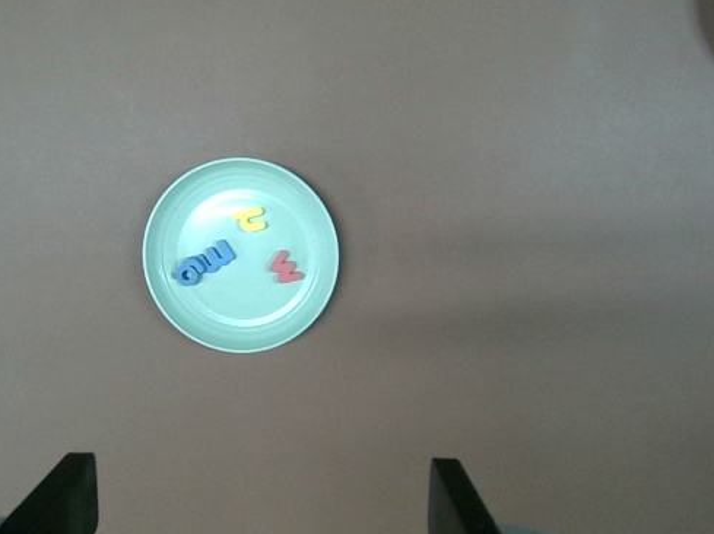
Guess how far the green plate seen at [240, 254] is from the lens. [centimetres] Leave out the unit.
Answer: 59.6
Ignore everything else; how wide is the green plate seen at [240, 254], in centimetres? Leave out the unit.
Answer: 20.0
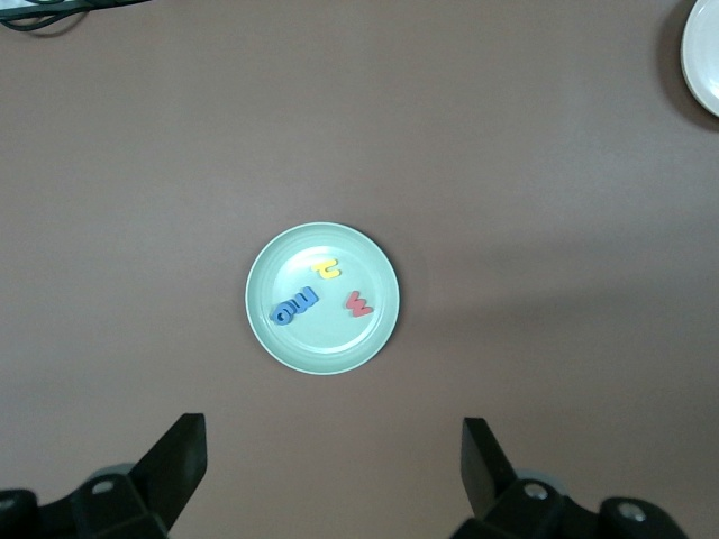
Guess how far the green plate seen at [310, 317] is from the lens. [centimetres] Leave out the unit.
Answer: 58.7
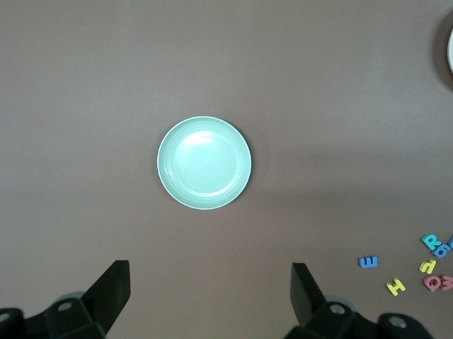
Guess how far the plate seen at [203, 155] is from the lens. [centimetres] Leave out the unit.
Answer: 59.9
